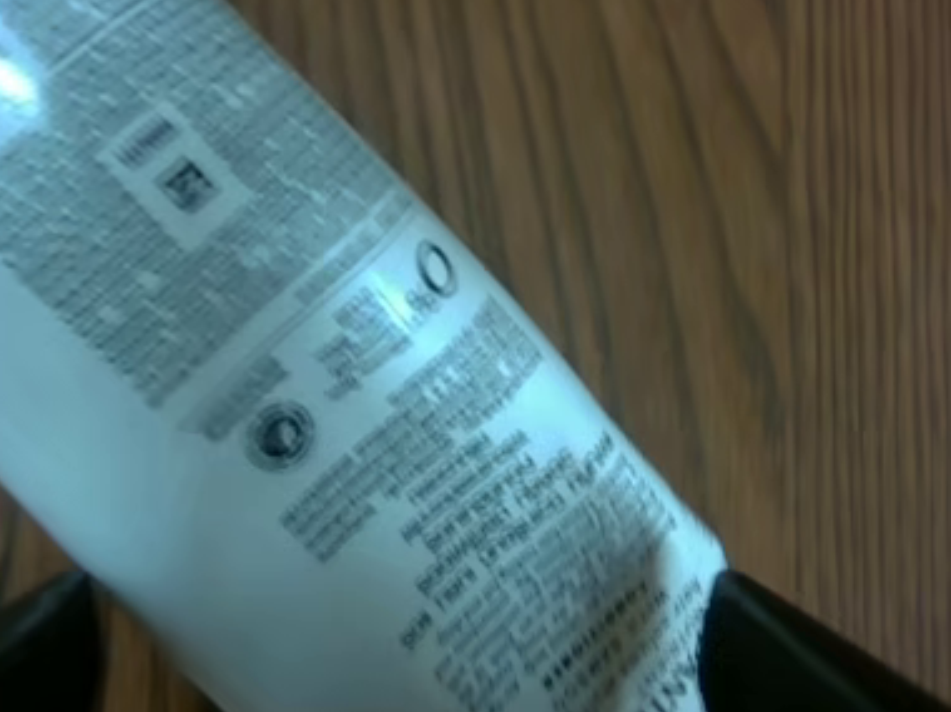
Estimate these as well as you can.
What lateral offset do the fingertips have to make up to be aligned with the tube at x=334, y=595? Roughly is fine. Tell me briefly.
Roughly 6 millimetres left.
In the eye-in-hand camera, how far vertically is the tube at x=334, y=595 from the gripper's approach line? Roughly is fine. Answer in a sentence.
It's 8 millimetres up.
